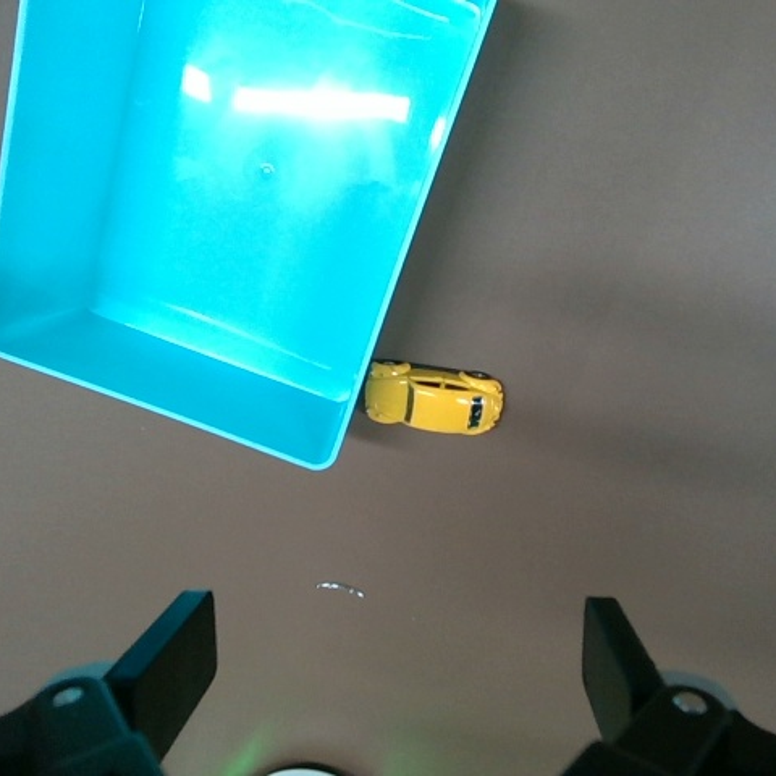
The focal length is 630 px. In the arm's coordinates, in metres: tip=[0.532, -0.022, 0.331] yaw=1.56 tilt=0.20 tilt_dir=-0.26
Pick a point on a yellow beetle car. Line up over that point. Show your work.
Yellow beetle car: at (440, 400)
Where the gripper would land: (447, 355)
Gap right in the image ≈ -0.005 m
Gap up in the image ≈ -0.027 m
Image right, in the arm's axes = (cos(yaw), sin(yaw)) = (cos(1.56), sin(1.56)) = (0.011, 1.000)
Image up, in the arm's axes = (-sin(yaw), cos(yaw)) = (-1.000, 0.011)
Move = gap right × image right + gap up × image up = -0.005 × (0.011, 1.000) + (-0.027) × (-1.000, 0.011) = (0.027, -0.005) m
Target = tip + move = (0.532, -0.022) + (0.027, -0.005) = (0.559, -0.027) m
Distance to move = √(0.027² + (-0.005)²) = 0.027 m
Already lined up (within 0.02 m)? 0.027 ≥ 0.02, so no
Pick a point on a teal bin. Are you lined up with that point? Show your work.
Teal bin: at (217, 162)
Where the gripper would land: (447, 355)
Gap right in the image ≈ -0.165 m
Gap up in the image ≈ 0.145 m
Image right, in the arm's axes = (cos(yaw), sin(yaw)) = (cos(1.56), sin(1.56)) = (0.011, 1.000)
Image up, in the arm's axes = (-sin(yaw), cos(yaw)) = (-1.000, 0.011)
Move = gap right × image right + gap up × image up = -0.165 × (0.011, 1.000) + 0.145 × (-1.000, 0.011) = (-0.147, -0.163) m
Target = tip + move = (0.532, -0.022) + (-0.147, -0.163) = (0.385, -0.185) m
Distance to move = √((-0.147)² + (-0.163)²) = 0.219 m
Lined up (within 0.02 m)? 0.219 ≥ 0.02, so no
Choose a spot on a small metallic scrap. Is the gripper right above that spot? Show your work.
Small metallic scrap: at (322, 586)
Where the gripper would land: (447, 355)
Gap right in the image ≈ -0.116 m
Gap up in the image ≈ -0.213 m
Image right, in the arm's axes = (cos(yaw), sin(yaw)) = (cos(1.56), sin(1.56)) = (0.011, 1.000)
Image up, in the arm's axes = (-sin(yaw), cos(yaw)) = (-1.000, 0.011)
Move = gap right × image right + gap up × image up = -0.116 × (0.011, 1.000) + (-0.213) × (-1.000, 0.011) = (0.212, -0.118) m
Target = tip + move = (0.532, -0.022) + (0.212, -0.118) = (0.744, -0.140) m
Distance to move = √(0.212² + (-0.118)²) = 0.243 m
Lined up (within 0.02 m)? 0.243 ≥ 0.02, so no
